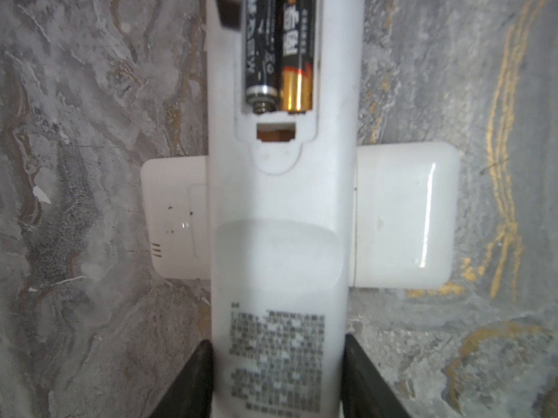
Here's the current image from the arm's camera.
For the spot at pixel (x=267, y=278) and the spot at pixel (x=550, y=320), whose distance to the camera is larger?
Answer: The spot at pixel (x=550, y=320)
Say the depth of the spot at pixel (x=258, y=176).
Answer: About 76 millimeters
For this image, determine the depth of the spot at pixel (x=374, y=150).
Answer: About 89 millimeters
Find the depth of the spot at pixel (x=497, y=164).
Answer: About 96 millimeters
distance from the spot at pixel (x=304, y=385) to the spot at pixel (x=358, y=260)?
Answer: About 45 millimeters
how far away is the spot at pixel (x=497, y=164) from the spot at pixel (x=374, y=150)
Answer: About 51 millimeters
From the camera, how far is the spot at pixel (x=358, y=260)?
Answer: About 95 millimeters
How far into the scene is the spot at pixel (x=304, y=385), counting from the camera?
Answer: About 79 millimeters
